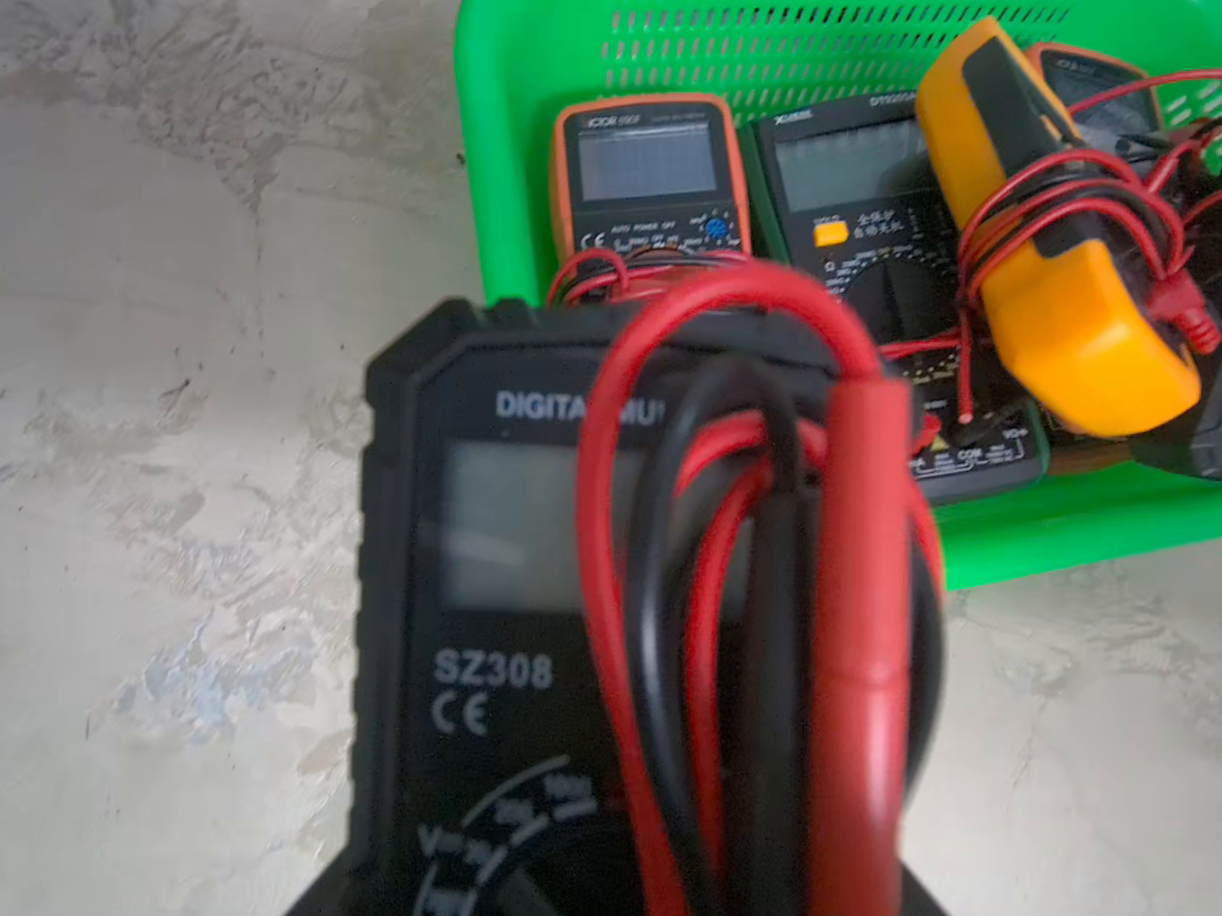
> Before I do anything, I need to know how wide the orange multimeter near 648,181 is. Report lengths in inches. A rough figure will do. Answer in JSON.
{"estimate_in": 3}
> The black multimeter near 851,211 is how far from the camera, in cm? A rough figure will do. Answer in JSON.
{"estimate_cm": 24}
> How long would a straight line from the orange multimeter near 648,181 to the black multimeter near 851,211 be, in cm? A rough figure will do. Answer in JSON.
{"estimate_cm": 8}
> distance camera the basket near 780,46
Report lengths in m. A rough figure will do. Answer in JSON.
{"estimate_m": 0.27}
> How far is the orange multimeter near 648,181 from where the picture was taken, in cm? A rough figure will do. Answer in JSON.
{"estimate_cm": 24}
